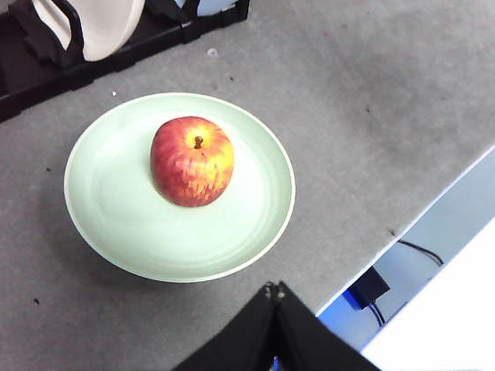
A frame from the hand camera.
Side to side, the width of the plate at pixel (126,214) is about 20 centimetres.
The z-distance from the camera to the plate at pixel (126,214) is 36 centimetres.
